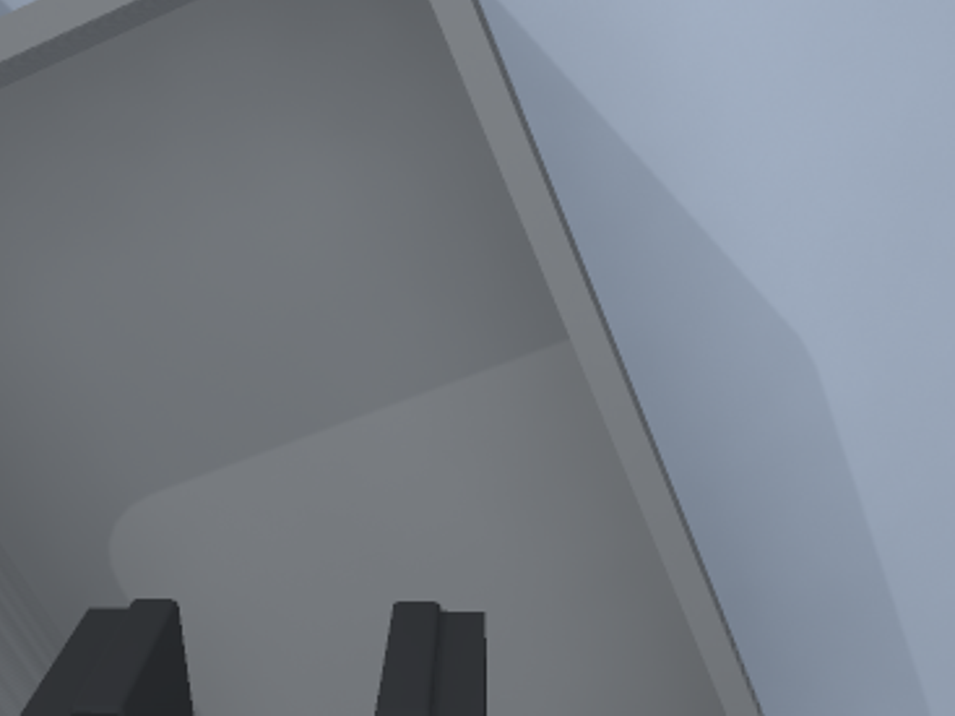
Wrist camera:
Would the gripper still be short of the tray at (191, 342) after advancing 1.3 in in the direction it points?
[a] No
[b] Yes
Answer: [b] Yes
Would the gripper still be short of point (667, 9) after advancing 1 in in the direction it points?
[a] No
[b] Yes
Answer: [b] Yes
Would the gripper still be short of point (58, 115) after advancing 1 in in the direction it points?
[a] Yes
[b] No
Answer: [a] Yes
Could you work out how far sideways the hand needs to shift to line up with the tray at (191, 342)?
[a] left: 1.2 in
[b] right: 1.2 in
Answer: [a] left: 1.2 in
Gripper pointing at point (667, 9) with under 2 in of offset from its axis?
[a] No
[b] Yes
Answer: [a] No
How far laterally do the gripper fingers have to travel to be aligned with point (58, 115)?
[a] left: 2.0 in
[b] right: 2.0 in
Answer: [a] left: 2.0 in
